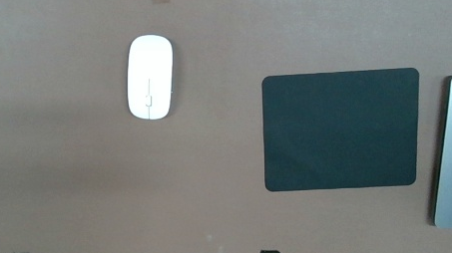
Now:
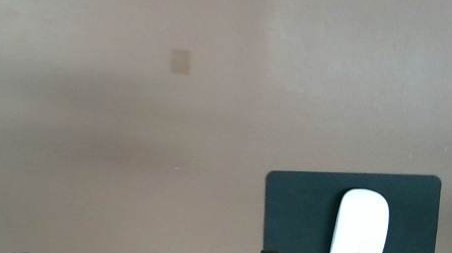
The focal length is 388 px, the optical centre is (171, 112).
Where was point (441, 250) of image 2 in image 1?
[423, 133]
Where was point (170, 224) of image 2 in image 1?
[177, 140]
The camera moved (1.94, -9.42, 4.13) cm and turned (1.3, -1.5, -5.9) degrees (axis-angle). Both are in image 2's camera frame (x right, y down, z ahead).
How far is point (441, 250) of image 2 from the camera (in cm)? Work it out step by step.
Same point in image 1: (423, 133)
Lens distortion: small
With the camera's turn undone = (423, 133) rotated by (-1.3, 1.5, 5.9) degrees = (434, 169)
Parallax in y = 169 - 250 = -81 px
Pixels from centre = 169 - 112 = 57 px
Depth = (focal length × move down - pixels from centre × move ahead) / parallax = (388 × (-9.42) - 57 × 4.13) / (-81) = (-3654.96 - 235.41) / (-81) = -3890.37 / (-81) = 48.0 cm
